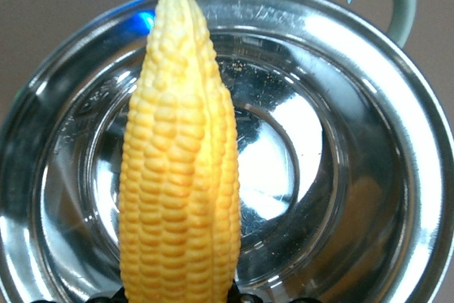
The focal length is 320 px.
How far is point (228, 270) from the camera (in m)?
0.116
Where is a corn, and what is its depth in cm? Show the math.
Location: (178, 202)
Edges: (121, 171), (237, 171)
Apparent span = 237 − 121 = 116 px
Real span ≈ 3.9 cm
Distance from the camera = focal length × real span ÷ apparent span = 320 × 3.9 ÷ 116 = 10.8 cm
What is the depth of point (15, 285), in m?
0.165
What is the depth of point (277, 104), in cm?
23.4
